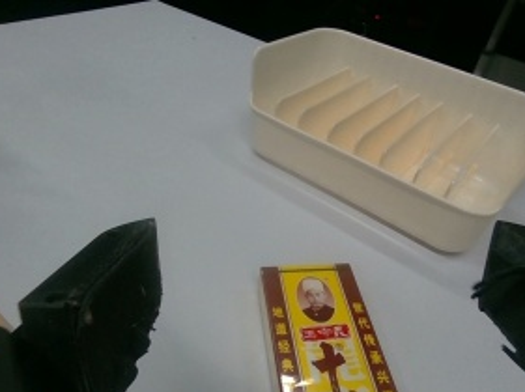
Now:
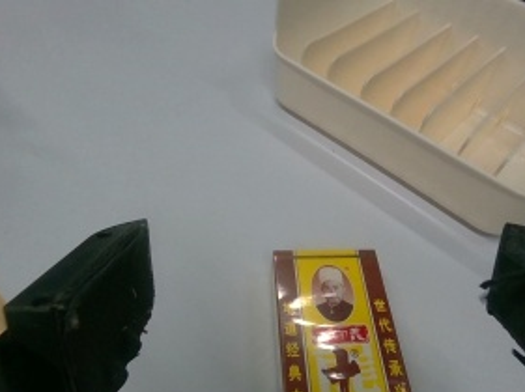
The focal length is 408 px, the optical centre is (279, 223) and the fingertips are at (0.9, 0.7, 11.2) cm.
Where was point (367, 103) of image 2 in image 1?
[332, 145]
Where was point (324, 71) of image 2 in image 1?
[295, 121]
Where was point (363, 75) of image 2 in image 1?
[328, 123]
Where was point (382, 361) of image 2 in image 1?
[363, 352]
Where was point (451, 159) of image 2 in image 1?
[407, 186]
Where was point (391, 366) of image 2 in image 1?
[372, 356]
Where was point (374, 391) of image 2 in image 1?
[359, 377]
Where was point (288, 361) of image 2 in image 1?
[281, 356]
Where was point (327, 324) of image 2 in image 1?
[313, 324]
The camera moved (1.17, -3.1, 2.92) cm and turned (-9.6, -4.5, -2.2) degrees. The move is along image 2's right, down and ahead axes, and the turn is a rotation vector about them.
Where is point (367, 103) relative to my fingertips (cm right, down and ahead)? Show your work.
In image 1: (332, 145)
Lens distortion: small
Corrected for the turn = (332, 145) rotated by (9.6, 4.5, 2.2) degrees = (373, 72)
Disparity in y = 72 - 103 = -31 px
Pixels from centre = 72 - 223 = -151 px
Depth = (focal length * move down - pixels from centre * move ahead) / disparity = (408 * (-3.1) - (-151) * 2.92) / (-31) = (-1264.8 - (-440.92)) / (-31) = -823.88 / (-31) = 26.6 cm
Right of the camera = (x - centre x) * depth / focal length = (367 - 279) * 26.6 / 408 = 5.7 cm
Down from the camera = (y - centre y) * depth / focal length = (103 - 223) * 26.6 / 408 = -7.8 cm
Offset = (right, down, depth) - fingertips = (5.7, -7.8, 26.6) - (0.9, 0.7, 11.2) = (4.8, -8.5, 15.4) cm
Between the fingers? no
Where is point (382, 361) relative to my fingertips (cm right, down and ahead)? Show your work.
In image 1: (363, 352)
Lens distortion: small
Corrected for the turn = (363, 352) rotated by (9.6, 4.5, 2.2) degrees = (389, 285)
Disparity in y = 285 - 361 = -76 px
Pixels from centre = 285 - 223 = 62 px
Depth = (focal length * move down - pixels from centre * move ahead) / disparity = (408 * (-3.1) - 62 * 2.92) / (-76) = (-1264.8 - 181.04) / (-76) = -1445.84 / (-76) = 19.0 cm
Right of the camera = (x - centre x) * depth / focal length = (382 - 279) * 19.0 / 408 = 4.8 cm
Down from the camera = (y - centre y) * depth / focal length = (361 - 223) * 19.0 / 408 = 6.4 cm
Offset = (right, down, depth) - fingertips = (4.8, 6.4, 19.0) - (0.9, 0.7, 11.2) = (3.9, 5.7, 7.8) cm
Between the fingers? no
